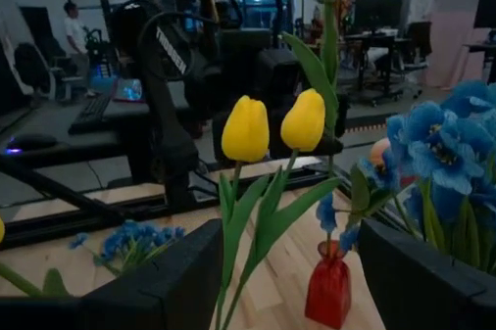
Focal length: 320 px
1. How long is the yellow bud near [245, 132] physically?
1.7 inches
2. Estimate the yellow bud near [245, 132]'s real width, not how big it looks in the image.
1.2 inches
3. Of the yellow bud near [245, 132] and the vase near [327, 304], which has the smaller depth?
the yellow bud
